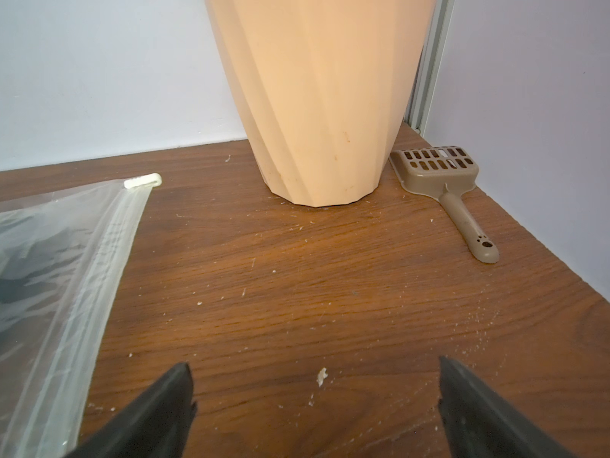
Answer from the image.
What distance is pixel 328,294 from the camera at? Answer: 23.0cm
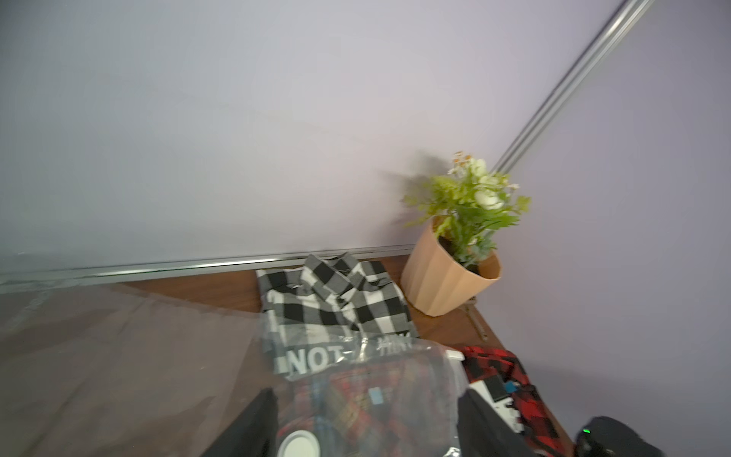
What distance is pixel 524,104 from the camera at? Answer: 58.5cm
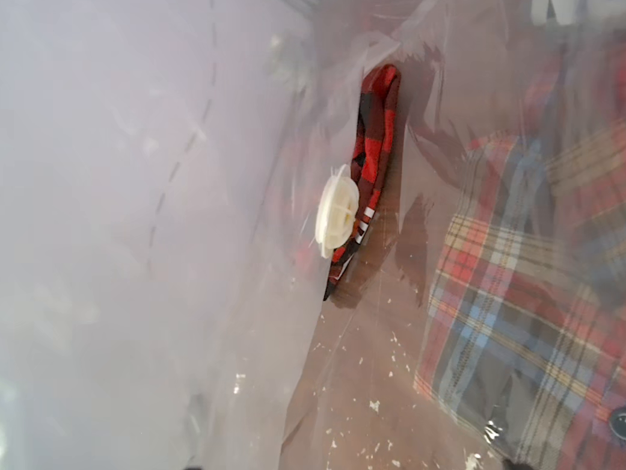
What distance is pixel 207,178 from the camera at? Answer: 74.2cm
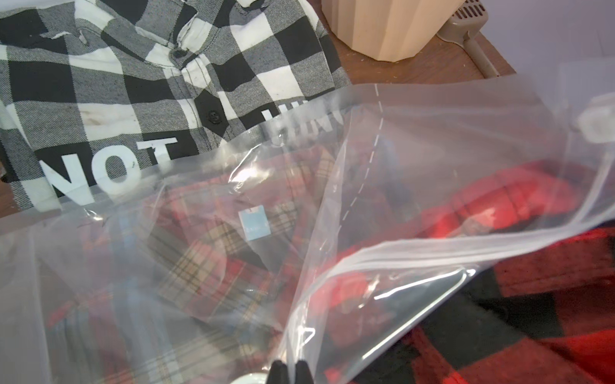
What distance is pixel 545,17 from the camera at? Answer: 41.2cm
